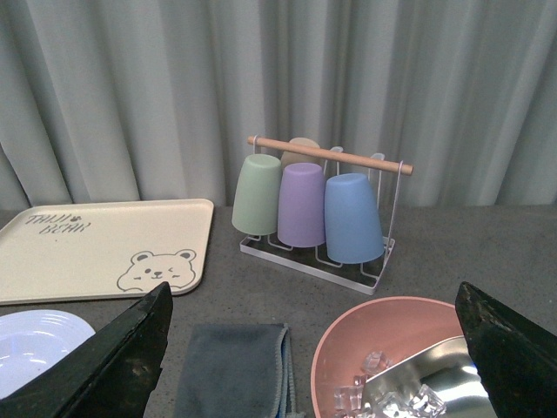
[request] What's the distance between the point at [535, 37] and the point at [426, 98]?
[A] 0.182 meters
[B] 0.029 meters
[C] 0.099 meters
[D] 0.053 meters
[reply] A
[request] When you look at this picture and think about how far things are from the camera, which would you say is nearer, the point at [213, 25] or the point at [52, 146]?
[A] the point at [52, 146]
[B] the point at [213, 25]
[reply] B
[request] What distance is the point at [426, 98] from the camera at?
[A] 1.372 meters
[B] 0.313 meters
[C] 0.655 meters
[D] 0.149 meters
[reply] C
